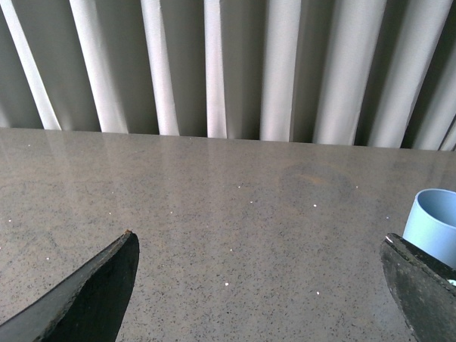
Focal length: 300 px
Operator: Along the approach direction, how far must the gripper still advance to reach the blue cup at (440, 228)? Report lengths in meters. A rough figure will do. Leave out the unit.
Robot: 0.18
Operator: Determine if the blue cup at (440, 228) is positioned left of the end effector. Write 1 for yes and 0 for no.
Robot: 0
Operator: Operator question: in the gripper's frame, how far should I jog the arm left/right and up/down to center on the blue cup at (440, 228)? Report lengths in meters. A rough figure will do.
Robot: right 0.22, then down 0.14
